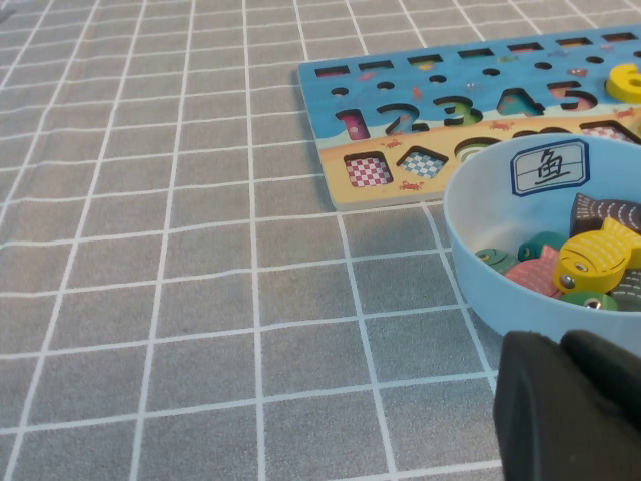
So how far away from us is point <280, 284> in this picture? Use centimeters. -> 33.1 centimeters
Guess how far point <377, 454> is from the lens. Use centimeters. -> 25.0 centimeters
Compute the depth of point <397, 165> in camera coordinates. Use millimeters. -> 401 millimeters
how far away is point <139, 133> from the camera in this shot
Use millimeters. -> 469 millimeters
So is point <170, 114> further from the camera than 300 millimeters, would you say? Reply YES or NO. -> YES
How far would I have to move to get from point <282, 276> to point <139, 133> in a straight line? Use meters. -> 0.205 meters
